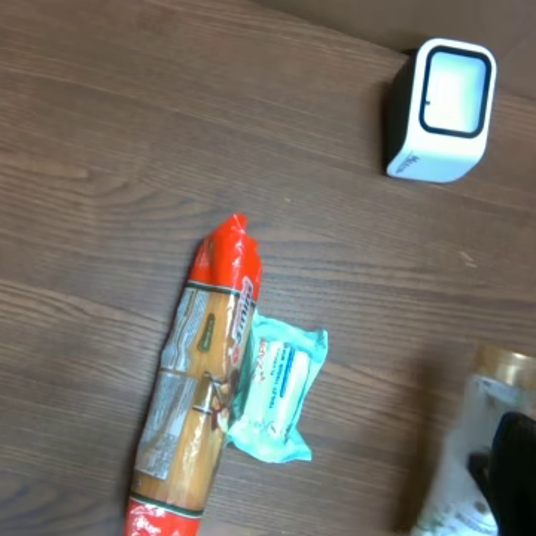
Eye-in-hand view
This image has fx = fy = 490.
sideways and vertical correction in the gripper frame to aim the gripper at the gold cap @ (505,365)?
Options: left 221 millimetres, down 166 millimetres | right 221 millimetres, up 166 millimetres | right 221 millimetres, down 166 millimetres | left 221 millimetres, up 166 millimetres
right 221 millimetres, down 166 millimetres
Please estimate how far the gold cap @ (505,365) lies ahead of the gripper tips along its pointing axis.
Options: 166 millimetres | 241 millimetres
241 millimetres
